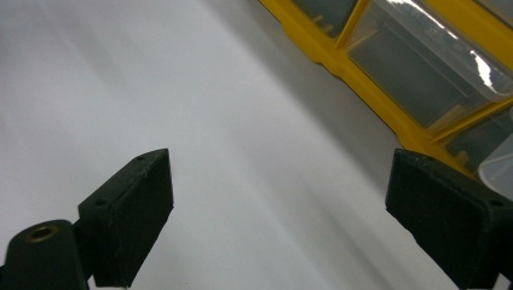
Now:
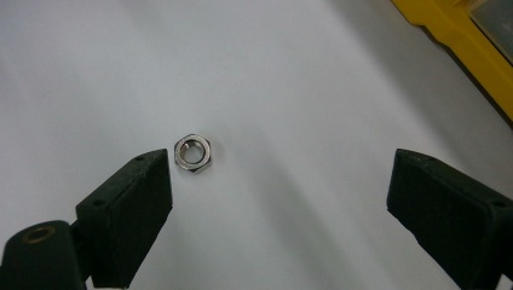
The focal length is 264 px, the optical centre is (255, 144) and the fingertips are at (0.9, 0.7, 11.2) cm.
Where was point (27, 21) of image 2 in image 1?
[19, 84]
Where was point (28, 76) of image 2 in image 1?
[21, 126]
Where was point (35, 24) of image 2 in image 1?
[26, 87]
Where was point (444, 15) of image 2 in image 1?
[330, 55]
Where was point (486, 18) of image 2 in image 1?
[358, 57]
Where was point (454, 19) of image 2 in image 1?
[337, 59]
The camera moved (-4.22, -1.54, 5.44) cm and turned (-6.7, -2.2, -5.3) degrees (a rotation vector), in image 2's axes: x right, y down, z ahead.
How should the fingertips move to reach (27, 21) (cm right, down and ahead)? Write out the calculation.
Match in image 1: (19, 84)
Lens distortion: small
With the camera's turn undone = (19, 84) rotated by (6.7, 2.2, 5.3) degrees = (36, 32)
Disparity in y = 32 - 21 = 11 px
Pixels from centre = 32 - 144 = -112 px
Depth = (focal length * move down - pixels from centre * move ahead) / disparity = (264 * (-1.54) - (-112) * 5.44) / 11 = (-406.56 - (-609.28)) / 11 = 202.72 / 11 = 18.4 cm
Right of the camera: about -16.1 cm
Down from the camera: about -8.7 cm
From the fingertips = (right, down, depth) - fingertips = (-16.1, -8.7, 18.4) - (0.9, 0.7, 11.2) = (-17.0, -9.4, 7.2) cm
Between the fingers? no
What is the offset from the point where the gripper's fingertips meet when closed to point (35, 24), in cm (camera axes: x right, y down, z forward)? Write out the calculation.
Match in image 1: (26, 87)
Lens distortion: small
With the camera's turn undone = (26, 87) rotated by (6.7, 2.2, 5.3) degrees = (43, 35)
Disparity in y = 35 - 24 = 11 px
Pixels from centre = 35 - 144 = -109 px
Depth = (focal length * move down - pixels from centre * move ahead) / disparity = (264 * (-1.54) - (-109) * 5.44) / 11 = (-406.56 - (-592.96)) / 11 = 186.4 / 11 = 16.9 cm
Right of the camera: about -14.2 cm
Down from the camera: about -7.8 cm
From the fingertips = (right, down, depth) - fingertips = (-14.2, -7.8, 16.9) - (0.9, 0.7, 11.2) = (-15.1, -8.5, 5.7) cm
Between the fingers? no
